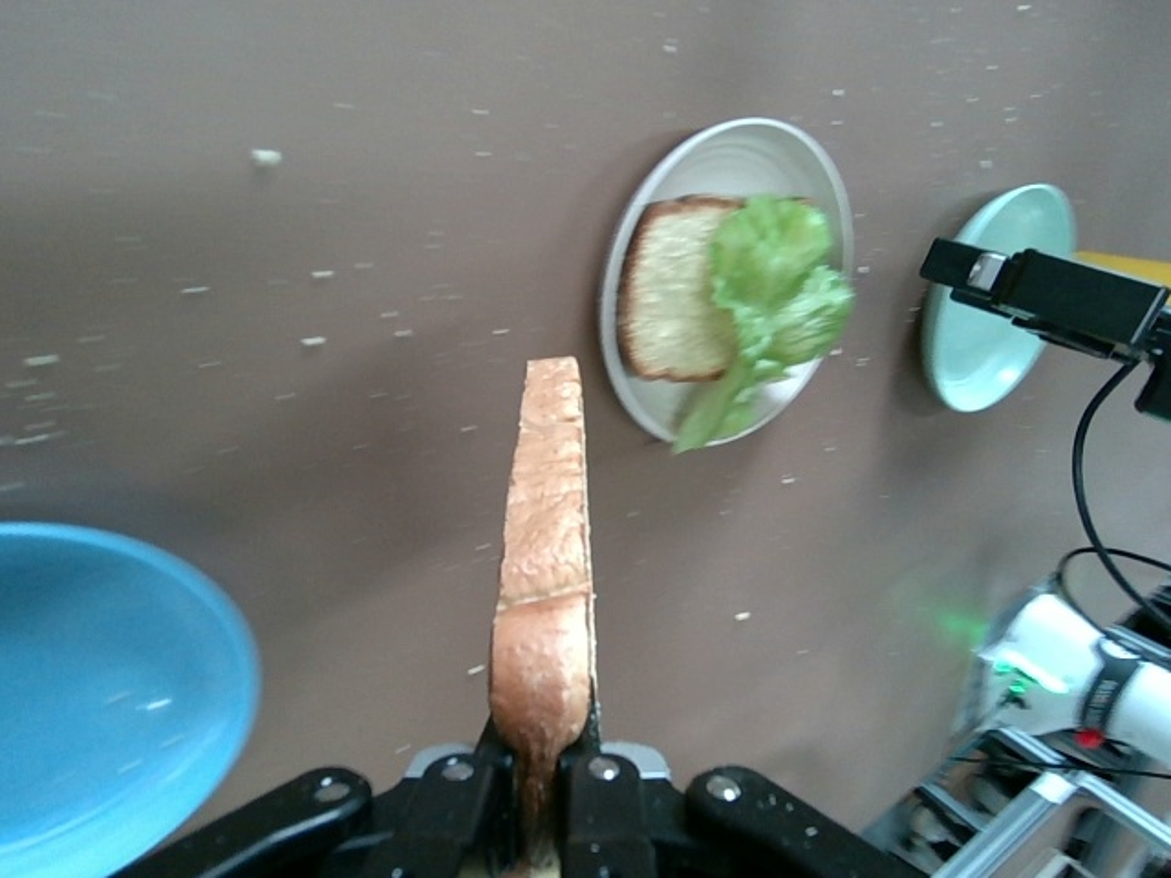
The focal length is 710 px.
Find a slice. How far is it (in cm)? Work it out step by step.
Position in the image: (677, 337)
Edge pixels: (674, 379), (682, 198)
Size in pixels = sqrt((682 - 674)^2 + (379 - 198)^2) = 181 px
Real size ≈ 10.3 cm
Depth = focal length * real size / size in pixels = 710 * 10.3 / 181 = 40.4 cm
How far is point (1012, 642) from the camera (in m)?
0.96
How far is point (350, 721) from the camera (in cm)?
41.6
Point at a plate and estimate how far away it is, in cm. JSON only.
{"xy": [745, 156], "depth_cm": 42.2}
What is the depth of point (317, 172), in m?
0.30
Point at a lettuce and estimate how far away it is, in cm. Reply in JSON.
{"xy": [787, 300], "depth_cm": 44.5}
